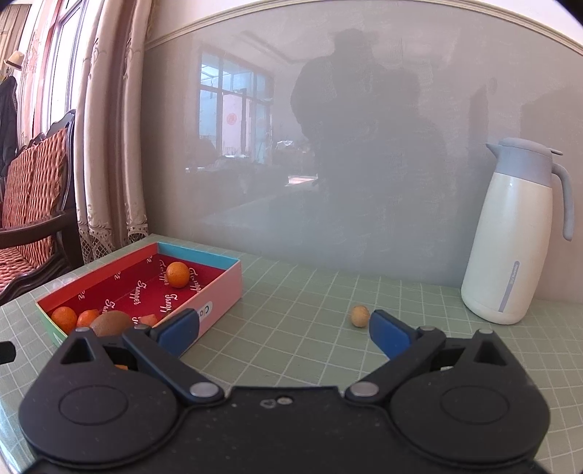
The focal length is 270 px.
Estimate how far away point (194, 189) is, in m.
0.60
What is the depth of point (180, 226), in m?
0.65
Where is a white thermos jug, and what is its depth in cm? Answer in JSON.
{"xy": [510, 241], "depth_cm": 27.0}
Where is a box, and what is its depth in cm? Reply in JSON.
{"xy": [219, 292], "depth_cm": 31.5}
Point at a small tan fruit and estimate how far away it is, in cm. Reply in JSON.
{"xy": [360, 315], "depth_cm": 31.5}
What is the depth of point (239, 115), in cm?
50.3
